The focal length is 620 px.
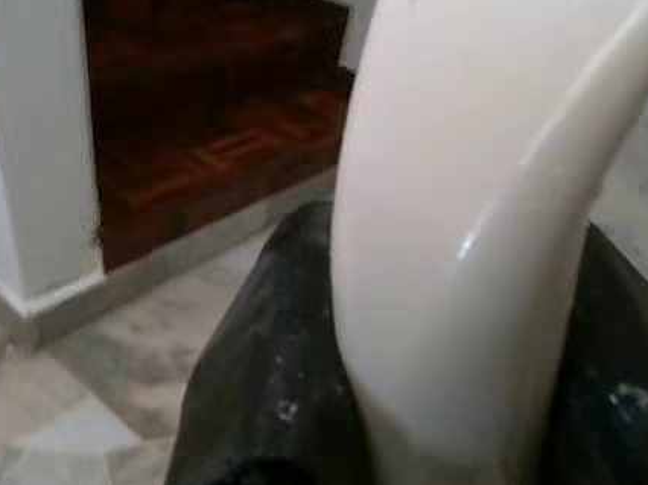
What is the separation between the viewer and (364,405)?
6.8 centimetres

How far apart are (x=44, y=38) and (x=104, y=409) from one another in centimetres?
57.2

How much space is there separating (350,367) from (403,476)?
0.044ft

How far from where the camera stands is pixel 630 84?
7.8 centimetres

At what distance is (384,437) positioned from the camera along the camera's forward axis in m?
0.07

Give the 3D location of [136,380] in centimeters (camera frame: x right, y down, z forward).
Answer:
(-32.0, 23.6, 106.9)

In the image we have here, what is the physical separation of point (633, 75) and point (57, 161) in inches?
38.81

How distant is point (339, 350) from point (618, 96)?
0.05m

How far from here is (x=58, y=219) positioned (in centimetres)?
100.4

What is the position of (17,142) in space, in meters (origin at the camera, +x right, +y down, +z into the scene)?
(-0.437, -0.143, 0.895)

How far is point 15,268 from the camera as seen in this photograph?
3.286 ft

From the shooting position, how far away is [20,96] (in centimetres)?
86.8

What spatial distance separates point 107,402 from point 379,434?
1051 millimetres

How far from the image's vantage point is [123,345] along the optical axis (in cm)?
113.0

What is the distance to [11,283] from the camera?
104.6 cm

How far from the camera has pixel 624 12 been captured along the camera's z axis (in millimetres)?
74

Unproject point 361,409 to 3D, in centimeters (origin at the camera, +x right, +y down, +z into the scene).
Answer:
(0.4, 1.8, 6.8)
